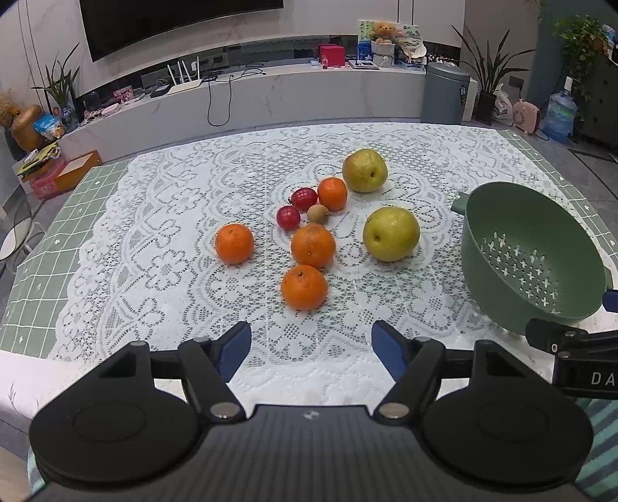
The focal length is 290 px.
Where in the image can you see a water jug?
[559, 116]

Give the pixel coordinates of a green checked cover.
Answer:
(43, 247)

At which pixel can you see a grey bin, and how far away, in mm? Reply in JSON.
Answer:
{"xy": [444, 93], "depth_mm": 1244}

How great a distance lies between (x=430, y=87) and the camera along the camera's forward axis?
1302mm

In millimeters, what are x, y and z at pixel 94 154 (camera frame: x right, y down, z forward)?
(-1404, -675, 1398)

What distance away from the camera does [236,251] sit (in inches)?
12.46

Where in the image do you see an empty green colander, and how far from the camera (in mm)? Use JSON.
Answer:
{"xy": [529, 251], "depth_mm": 315}

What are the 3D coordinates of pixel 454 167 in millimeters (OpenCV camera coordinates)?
(261, -164, 460)

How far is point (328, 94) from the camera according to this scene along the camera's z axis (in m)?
1.439

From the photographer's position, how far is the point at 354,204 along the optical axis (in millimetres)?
396

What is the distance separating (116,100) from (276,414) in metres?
2.169

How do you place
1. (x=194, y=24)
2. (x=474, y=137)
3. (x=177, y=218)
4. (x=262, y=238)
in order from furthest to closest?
1. (x=194, y=24)
2. (x=474, y=137)
3. (x=177, y=218)
4. (x=262, y=238)

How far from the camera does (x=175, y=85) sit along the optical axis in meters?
1.375

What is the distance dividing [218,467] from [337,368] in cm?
22.3

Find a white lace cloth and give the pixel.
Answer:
(185, 216)

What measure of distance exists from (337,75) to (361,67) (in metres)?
0.169

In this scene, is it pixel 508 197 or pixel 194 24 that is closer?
pixel 508 197

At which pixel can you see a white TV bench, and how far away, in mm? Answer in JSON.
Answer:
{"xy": [247, 97], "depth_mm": 1394}

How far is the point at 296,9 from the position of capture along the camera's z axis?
4.000 feet

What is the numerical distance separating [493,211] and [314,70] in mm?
1430

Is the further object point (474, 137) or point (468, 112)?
point (468, 112)

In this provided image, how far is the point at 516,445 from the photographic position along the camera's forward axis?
0.038 metres

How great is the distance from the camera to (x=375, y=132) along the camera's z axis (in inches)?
21.71
